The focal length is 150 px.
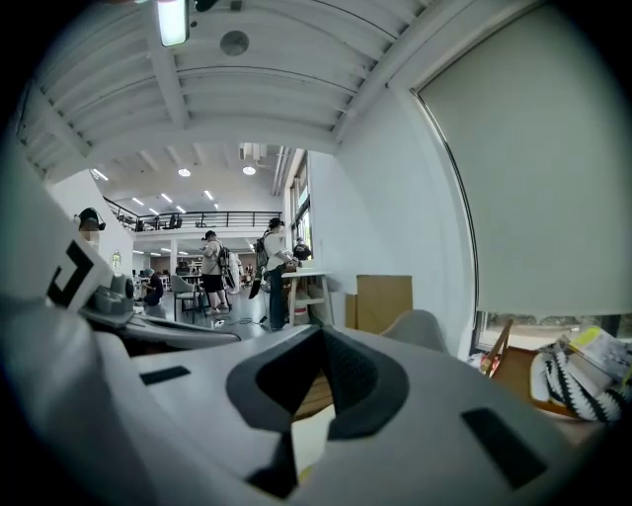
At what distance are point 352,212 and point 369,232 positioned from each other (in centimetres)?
38.6

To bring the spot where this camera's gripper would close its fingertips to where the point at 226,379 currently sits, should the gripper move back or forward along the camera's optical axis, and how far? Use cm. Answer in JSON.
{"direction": "back", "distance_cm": 6.3}

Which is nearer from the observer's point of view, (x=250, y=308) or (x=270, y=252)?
(x=270, y=252)

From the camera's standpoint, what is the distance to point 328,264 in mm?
2279

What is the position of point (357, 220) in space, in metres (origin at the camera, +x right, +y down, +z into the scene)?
(0.378, -0.348, 1.527)

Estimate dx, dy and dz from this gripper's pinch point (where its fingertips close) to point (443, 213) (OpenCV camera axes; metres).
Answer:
(0.716, -0.286, 0.604)

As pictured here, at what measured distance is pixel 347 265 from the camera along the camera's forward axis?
1770 millimetres

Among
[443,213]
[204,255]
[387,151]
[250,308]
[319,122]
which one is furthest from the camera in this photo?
[250,308]

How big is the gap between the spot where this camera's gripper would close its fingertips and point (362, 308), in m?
1.458

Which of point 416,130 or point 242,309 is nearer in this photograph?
point 416,130

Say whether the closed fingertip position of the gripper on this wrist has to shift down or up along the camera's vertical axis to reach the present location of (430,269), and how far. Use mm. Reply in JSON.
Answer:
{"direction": "down", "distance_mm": 45}

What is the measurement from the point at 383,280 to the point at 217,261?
2928 mm

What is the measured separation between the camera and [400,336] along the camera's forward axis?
2.831 feet

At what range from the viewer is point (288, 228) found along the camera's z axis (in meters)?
6.270

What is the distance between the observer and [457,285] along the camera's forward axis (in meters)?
0.641

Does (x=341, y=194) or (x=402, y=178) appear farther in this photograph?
(x=341, y=194)

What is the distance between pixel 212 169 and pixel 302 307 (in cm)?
618.2

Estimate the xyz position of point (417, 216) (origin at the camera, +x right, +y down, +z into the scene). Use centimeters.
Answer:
(64.3, -25.0, 89.4)

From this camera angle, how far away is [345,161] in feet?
5.510

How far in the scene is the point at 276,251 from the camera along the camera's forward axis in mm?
1989

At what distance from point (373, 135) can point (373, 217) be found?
82.5 cm

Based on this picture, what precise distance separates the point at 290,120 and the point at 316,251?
2.107 m

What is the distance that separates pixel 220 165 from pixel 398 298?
6.967 meters

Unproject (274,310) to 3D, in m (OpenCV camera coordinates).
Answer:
(-0.631, 0.748, 1.829)

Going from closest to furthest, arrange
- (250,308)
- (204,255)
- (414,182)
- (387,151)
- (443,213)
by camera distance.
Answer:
(443,213), (414,182), (387,151), (204,255), (250,308)

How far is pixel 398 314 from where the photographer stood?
102.4 centimetres

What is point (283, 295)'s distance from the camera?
193.6 cm
